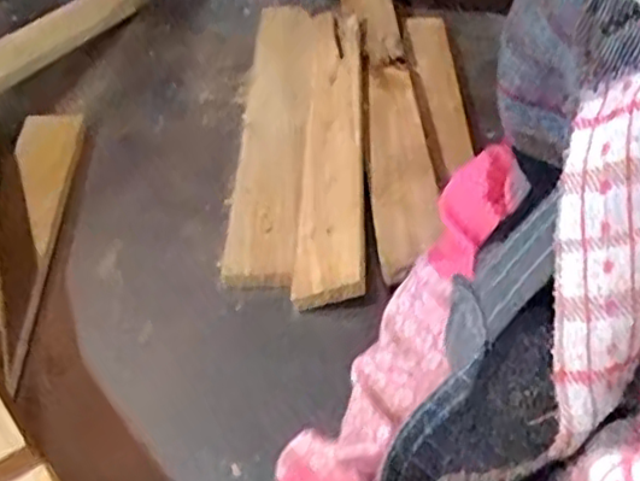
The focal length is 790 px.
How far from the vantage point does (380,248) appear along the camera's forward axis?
2.495 ft

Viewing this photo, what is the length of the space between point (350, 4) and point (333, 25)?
2.97 inches

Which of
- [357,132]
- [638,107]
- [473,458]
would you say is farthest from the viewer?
[357,132]

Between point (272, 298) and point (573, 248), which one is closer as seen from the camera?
point (573, 248)

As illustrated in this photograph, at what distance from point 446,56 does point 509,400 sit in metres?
0.83

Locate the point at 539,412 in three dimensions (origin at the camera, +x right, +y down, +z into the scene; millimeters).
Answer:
(65, 51, 232)

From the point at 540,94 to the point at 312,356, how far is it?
47.7cm

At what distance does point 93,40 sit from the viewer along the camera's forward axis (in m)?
1.17

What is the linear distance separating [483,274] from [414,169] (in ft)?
1.80

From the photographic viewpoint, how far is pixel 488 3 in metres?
1.93

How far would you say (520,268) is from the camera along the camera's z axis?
266 mm

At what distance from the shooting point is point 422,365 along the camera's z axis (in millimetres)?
407

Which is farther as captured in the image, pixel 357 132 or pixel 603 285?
pixel 357 132

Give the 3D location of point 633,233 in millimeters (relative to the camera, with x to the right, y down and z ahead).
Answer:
(80, -2, 203)

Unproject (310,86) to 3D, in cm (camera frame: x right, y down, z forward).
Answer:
(-1.2, -18.8, 96.5)

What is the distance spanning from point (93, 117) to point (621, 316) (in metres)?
0.91

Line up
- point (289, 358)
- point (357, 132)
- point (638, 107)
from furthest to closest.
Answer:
1. point (357, 132)
2. point (289, 358)
3. point (638, 107)

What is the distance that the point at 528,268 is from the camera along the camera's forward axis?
263 mm

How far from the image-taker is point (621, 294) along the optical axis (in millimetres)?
203

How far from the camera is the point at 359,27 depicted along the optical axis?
3.490ft

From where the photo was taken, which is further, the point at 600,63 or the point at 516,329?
the point at 516,329

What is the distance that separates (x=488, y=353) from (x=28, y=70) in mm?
894

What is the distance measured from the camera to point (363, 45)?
3.416ft
